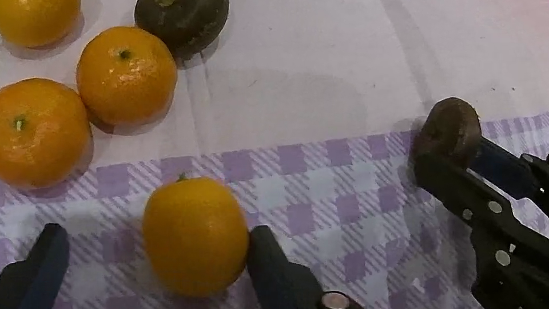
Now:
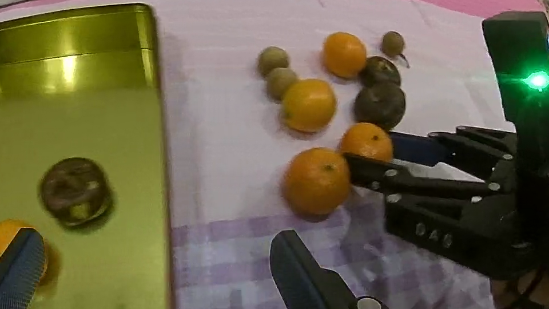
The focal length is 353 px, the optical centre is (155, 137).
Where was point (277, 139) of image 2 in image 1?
out of view
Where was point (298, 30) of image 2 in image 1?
out of view
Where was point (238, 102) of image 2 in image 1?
out of view
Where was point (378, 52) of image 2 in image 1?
out of view
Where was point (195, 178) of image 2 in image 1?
out of view
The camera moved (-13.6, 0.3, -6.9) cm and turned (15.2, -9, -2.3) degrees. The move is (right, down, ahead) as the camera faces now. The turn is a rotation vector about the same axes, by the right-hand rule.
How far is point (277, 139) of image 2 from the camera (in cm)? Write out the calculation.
Match in image 1: out of view, so can't triangulate
Depth: about 23.4 cm
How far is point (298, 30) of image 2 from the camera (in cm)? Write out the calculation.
Match in image 1: out of view, so can't triangulate
Depth: about 29.5 cm
